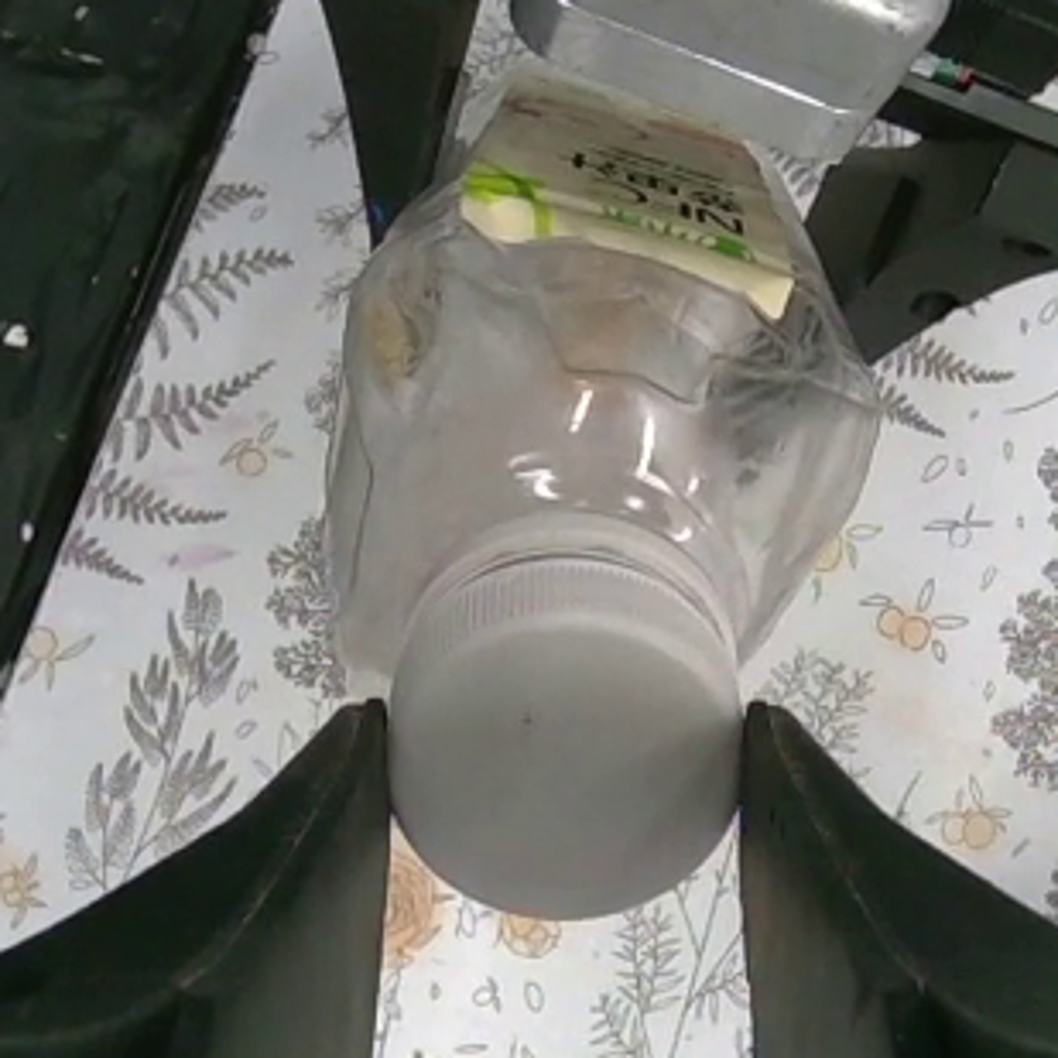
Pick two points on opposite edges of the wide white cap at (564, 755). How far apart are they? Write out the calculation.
True span ≈ 4.2 cm
Opposite edges: (564, 556), (564, 919)
Apparent span = 919 - 556 = 363 px
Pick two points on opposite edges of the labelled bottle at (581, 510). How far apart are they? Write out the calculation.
True span ≈ 7.2 cm
Opposite edges: (341, 416), (791, 592)
Apparent span = √((791 - 341)² + (592 - 416)²) = 483 px
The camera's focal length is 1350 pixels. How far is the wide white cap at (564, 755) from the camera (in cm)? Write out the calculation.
Distance = focal length × true span / apparent span = 1350 × 4.2 / 363 = 15.6 cm
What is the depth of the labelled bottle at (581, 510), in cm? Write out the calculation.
Distance = focal length × true span / apparent span = 1350 × 7.2 / 483 = 20.1 cm
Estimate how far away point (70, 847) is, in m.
0.354
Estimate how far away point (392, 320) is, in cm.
19.6
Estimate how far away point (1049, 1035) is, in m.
0.063
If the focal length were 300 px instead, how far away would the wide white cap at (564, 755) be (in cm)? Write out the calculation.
Distance = focal length × true span / apparent span = 300 × 4.2 / 363 = 3.5 cm
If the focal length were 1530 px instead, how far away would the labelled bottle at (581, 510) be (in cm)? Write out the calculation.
Distance = focal length × true span / apparent span = 1530 × 7.2 / 483 = 22.8 cm
